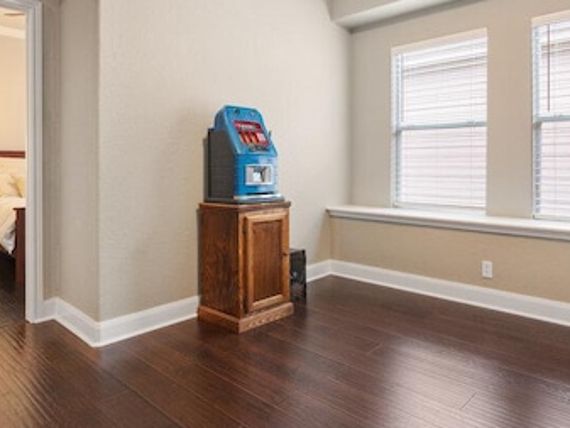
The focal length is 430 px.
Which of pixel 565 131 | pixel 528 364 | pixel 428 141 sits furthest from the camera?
pixel 428 141

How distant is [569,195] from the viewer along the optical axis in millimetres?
3055

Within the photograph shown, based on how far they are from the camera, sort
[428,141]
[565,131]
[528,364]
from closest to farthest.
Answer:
[528,364], [565,131], [428,141]

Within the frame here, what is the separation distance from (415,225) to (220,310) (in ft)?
5.80

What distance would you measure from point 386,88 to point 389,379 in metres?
2.81

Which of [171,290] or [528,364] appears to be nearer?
[528,364]

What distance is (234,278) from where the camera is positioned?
3.05 metres

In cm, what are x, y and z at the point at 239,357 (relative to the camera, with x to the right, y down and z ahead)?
(-24, 81, 263)

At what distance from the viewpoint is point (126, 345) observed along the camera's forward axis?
287 cm

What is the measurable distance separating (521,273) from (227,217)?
2.18 metres

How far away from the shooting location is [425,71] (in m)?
3.85

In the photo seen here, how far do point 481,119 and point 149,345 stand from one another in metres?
3.02

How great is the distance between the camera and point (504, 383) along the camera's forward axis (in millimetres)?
2200

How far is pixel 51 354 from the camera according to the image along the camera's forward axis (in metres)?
2.78

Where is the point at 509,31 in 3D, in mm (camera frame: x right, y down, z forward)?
(1799, -1459, 3167)

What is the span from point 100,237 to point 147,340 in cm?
71

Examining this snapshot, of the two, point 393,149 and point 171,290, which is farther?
point 393,149

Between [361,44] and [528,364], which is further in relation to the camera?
[361,44]

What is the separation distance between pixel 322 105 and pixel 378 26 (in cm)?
100

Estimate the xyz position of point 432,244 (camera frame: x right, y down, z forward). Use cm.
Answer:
(126, 25, 362)

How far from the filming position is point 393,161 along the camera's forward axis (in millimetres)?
4173

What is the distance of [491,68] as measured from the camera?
330 cm

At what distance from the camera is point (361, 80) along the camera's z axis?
435 centimetres
